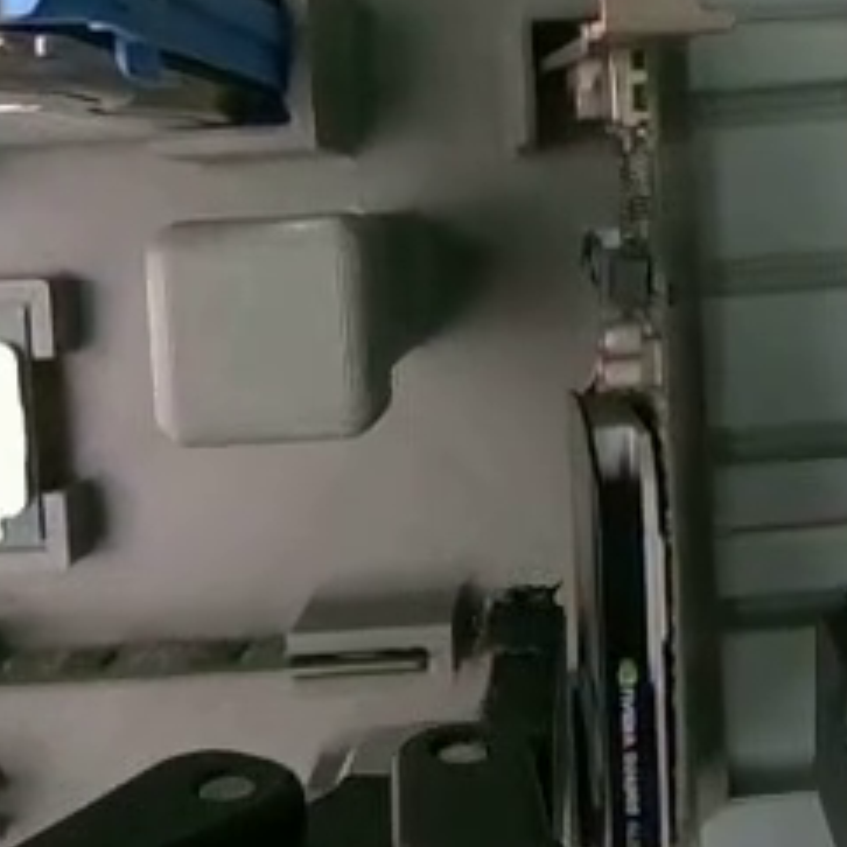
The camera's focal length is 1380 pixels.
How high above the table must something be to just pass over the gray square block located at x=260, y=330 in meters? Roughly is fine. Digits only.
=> 0.15
